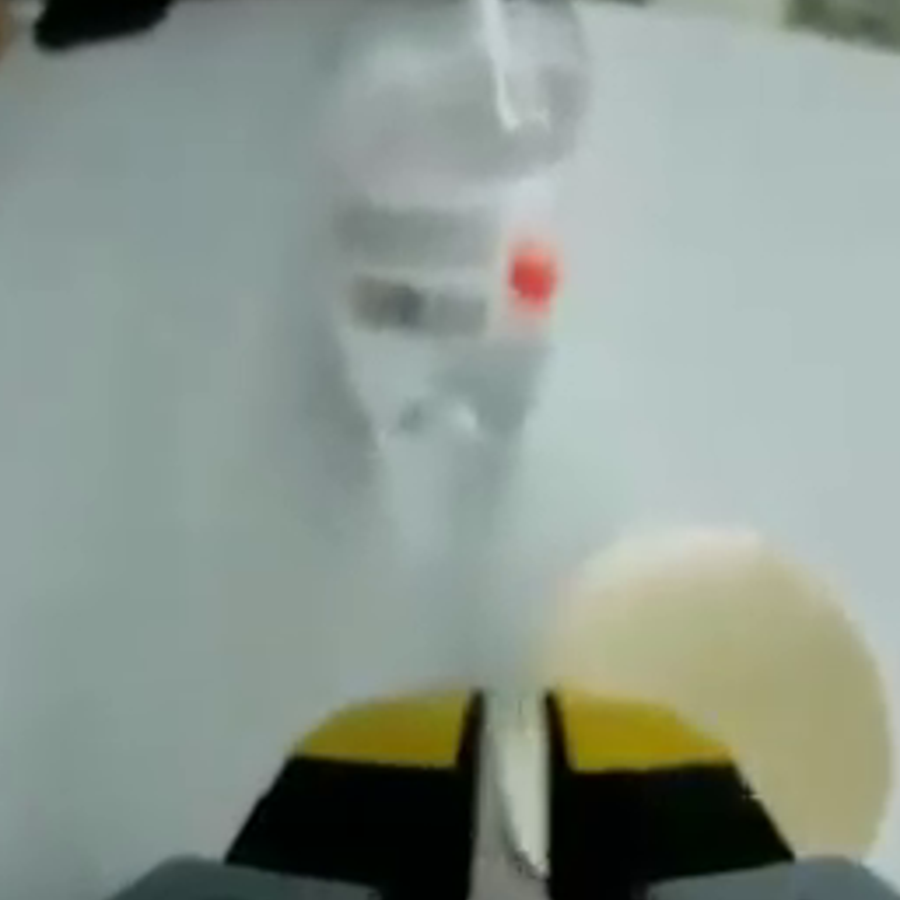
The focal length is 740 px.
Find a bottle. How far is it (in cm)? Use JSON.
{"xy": [460, 92], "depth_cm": 12.8}
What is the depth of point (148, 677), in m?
0.170
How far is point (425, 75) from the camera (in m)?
0.126
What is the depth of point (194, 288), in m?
0.261
